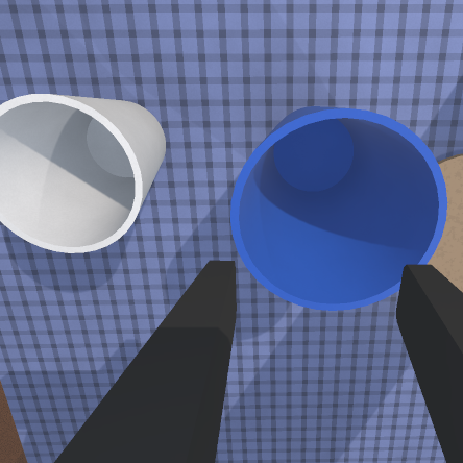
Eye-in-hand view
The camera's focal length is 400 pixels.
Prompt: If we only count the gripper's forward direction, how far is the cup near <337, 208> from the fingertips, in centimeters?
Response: 12.1 cm

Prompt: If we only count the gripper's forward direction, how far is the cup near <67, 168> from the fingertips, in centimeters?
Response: 12.4 cm

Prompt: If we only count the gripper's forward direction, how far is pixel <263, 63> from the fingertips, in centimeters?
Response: 15.6 cm

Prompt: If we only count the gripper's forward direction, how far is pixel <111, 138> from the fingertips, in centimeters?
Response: 14.9 cm

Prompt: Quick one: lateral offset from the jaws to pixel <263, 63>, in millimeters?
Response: left 19 mm

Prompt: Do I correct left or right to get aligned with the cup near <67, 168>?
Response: left

